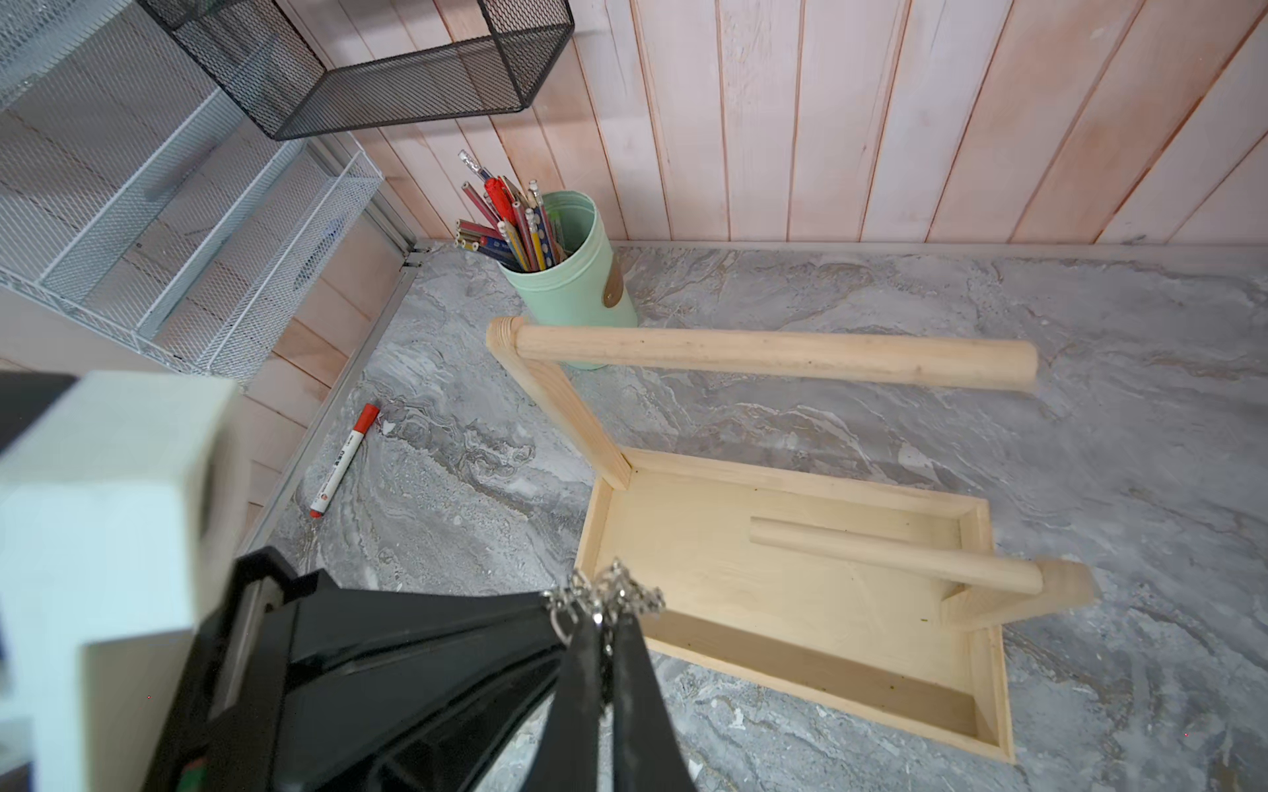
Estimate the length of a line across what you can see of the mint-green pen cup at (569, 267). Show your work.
Real size ~ 9.9 cm
Edges: (515, 288), (612, 252)
Size in the image = sqrt((612 - 515)**2 + (288 - 252)**2) = 103 px
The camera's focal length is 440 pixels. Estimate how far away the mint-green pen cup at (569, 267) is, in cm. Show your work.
Distance from the camera = focal length * real size / size in the image = 440 * 9.9 / 103 = 42.3 cm
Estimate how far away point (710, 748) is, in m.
0.339
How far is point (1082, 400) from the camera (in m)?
0.365
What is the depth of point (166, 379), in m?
0.069
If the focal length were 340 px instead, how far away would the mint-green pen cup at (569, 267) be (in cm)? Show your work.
Distance from the camera = focal length * real size / size in the image = 340 * 9.9 / 103 = 32.7 cm
